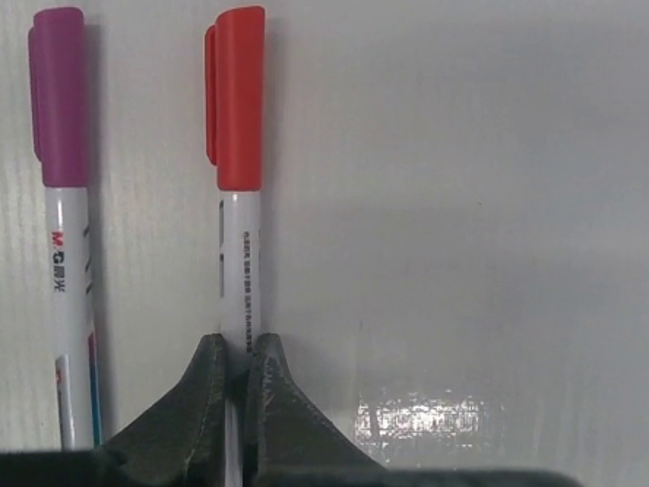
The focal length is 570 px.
* **depth reading for the red cap near (237, 187) (m):** 0.13
* **the magenta-capped pen near (66, 218) compared to point (640, 353), nearer:** magenta-capped pen near (66, 218)
* **point (494, 79) camera range (m):** 0.15
* **dist the magenta-capped pen near (66, 218) to the red cap near (237, 187) (m):** 0.04
* **point (578, 91) camera distance (m):** 0.15
